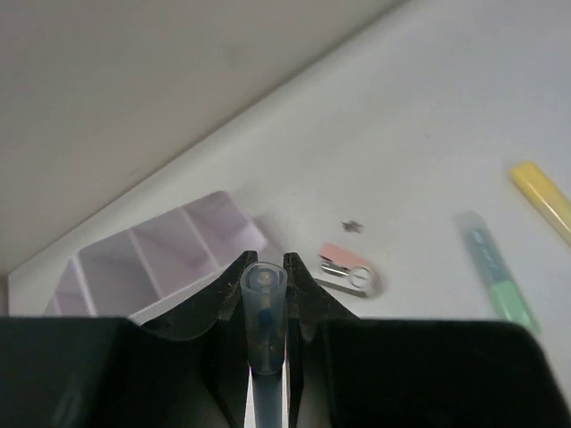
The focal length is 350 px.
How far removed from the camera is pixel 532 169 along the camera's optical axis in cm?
33.1

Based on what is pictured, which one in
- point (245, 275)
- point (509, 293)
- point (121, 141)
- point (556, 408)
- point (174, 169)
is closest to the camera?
point (556, 408)

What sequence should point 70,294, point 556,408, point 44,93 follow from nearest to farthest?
point 556,408 < point 70,294 < point 44,93

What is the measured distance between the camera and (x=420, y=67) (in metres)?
0.450

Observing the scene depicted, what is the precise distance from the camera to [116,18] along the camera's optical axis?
374mm

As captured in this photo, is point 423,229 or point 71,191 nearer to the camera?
point 423,229

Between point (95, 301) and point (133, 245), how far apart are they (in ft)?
0.222

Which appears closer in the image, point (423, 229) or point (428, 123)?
point (423, 229)

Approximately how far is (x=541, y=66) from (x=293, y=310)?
458mm

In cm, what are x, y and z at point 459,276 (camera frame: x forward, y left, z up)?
(32.8, -16.3, -5.9)

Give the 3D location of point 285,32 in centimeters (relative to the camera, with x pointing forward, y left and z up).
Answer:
(48.2, -0.1, 24.9)

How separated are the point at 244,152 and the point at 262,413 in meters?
0.397

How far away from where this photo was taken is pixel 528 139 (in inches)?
14.25

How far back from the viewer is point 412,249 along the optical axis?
0.355 m

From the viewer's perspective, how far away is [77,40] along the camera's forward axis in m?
0.372

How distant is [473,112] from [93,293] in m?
0.438

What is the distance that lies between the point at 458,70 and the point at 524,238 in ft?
0.735

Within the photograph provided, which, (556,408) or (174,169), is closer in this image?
(556,408)

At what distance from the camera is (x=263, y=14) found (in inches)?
17.70

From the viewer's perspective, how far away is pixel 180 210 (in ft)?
1.210

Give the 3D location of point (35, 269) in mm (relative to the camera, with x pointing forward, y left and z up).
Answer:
(541, 394, -88)

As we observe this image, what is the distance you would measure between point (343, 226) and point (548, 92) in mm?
261

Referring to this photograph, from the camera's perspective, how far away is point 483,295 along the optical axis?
1.031 ft
